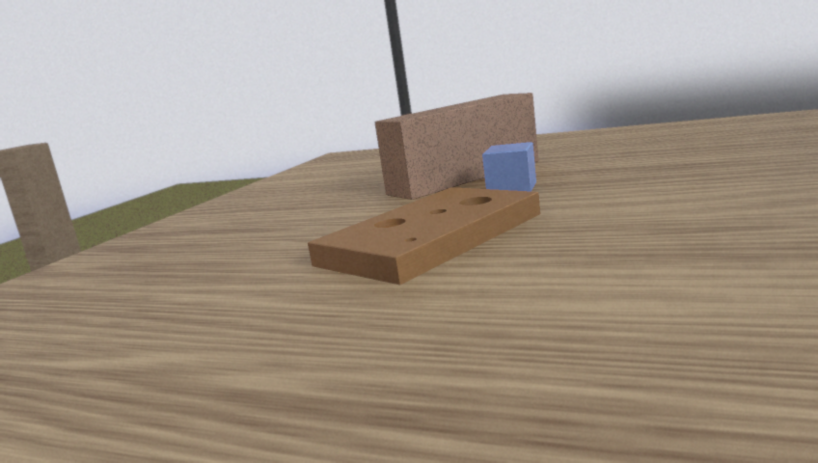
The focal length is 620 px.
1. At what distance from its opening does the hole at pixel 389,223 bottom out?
about 0.004 meters
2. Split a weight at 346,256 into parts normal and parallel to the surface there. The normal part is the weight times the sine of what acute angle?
about 0°
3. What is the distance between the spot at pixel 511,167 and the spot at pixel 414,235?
about 0.145 meters
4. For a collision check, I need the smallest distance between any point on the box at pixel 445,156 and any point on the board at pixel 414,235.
about 0.052 meters
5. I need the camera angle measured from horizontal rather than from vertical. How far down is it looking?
about 16°
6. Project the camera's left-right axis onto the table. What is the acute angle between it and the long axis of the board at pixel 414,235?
about 46°
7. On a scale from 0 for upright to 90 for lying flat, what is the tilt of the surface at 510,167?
about 0°
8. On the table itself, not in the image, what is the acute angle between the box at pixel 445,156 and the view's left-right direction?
about 36°
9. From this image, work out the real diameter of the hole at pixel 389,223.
about 0.019 meters
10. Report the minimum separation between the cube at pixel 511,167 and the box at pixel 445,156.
about 0.033 meters
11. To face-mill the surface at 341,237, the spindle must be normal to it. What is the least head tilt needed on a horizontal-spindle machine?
about 90°
